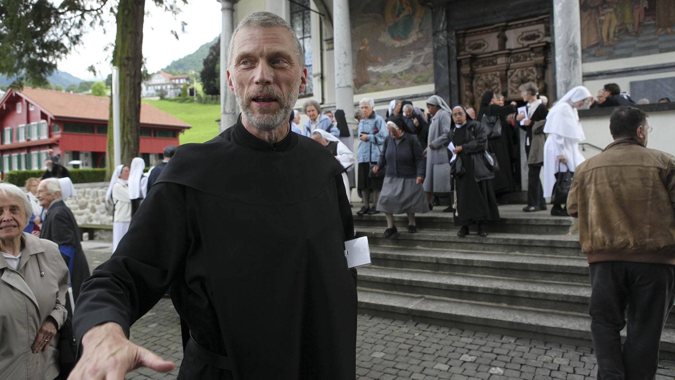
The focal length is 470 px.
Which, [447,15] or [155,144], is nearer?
[447,15]

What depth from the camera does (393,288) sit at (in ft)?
20.5

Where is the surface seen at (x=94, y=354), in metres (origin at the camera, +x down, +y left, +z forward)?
(0.35, 0.52, 1.01)

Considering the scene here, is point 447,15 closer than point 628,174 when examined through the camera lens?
No

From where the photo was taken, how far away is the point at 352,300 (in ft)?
5.45

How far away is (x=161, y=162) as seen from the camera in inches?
285

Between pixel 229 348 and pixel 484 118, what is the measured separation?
24.6 feet

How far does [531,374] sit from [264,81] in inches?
141

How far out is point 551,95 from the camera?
468 inches

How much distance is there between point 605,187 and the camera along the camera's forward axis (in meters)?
3.44

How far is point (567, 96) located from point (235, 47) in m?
6.05

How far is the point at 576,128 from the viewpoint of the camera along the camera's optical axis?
651 cm

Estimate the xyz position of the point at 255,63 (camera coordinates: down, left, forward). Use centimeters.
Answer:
(-43, 28, 159)

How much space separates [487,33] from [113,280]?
42.8 feet

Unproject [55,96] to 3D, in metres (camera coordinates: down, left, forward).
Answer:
(-7.92, 24.06, 40.09)

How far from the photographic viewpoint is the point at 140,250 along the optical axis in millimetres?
1317

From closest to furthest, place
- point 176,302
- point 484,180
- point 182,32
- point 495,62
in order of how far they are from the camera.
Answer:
point 176,302, point 484,180, point 495,62, point 182,32

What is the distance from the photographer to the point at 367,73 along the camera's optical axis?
14188 mm

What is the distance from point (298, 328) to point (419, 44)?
42.8 ft

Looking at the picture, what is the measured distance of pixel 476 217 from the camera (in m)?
6.41

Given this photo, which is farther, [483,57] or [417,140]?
[483,57]

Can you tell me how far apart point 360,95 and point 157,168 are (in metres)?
8.76

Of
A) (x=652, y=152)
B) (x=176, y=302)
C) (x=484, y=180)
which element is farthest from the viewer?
(x=484, y=180)
